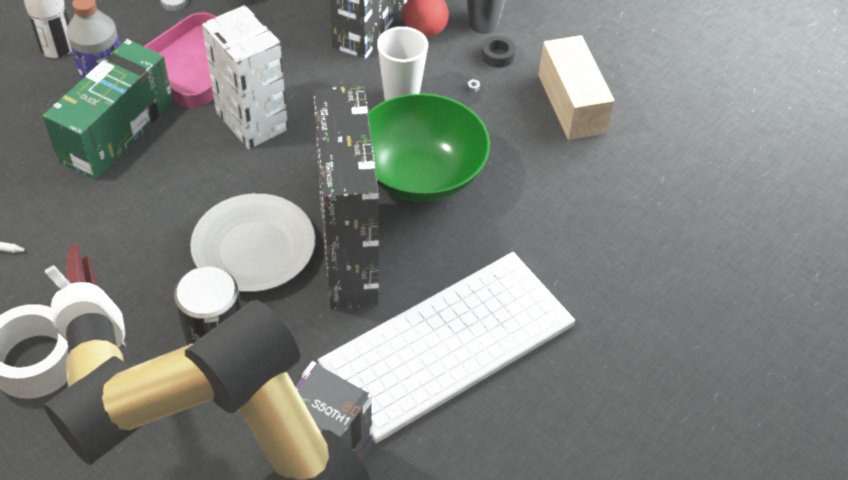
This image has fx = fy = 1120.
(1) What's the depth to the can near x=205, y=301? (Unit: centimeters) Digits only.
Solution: 130
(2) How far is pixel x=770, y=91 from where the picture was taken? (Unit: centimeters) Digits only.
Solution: 170
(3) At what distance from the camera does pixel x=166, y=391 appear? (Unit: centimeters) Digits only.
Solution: 101
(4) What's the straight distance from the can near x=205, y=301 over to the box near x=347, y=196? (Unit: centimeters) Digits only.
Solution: 21
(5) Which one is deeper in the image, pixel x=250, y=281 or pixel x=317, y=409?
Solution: pixel x=250, y=281
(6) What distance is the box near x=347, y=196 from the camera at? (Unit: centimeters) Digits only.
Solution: 126
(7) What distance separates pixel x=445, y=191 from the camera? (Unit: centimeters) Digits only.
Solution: 147
